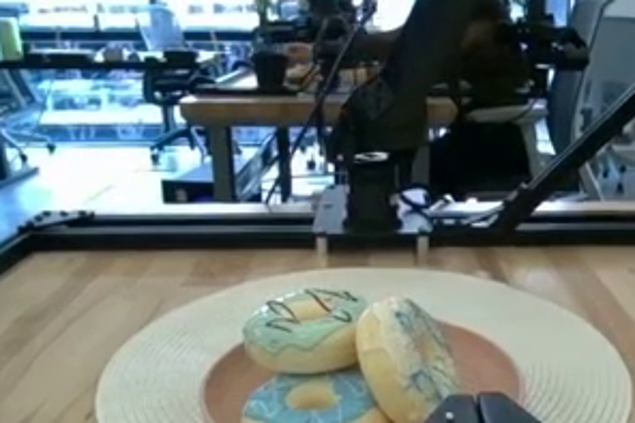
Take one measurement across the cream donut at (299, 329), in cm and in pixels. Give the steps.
Actual size ≈ 6.7 cm
Opposite edges: (243, 330), (352, 330)
Size in pixels = 352 - 243 = 109 px
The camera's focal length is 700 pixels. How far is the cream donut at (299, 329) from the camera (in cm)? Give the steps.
Depth = focal length × actual size / size in pixels = 700 × 6.7 / 109 = 43.0 cm
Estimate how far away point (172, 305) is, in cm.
60.5
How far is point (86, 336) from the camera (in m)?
0.546
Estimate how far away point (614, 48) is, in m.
3.284
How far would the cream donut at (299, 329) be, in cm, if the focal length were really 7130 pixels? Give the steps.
Depth = focal length × actual size / size in pixels = 7130 × 6.7 / 109 = 438.3 cm
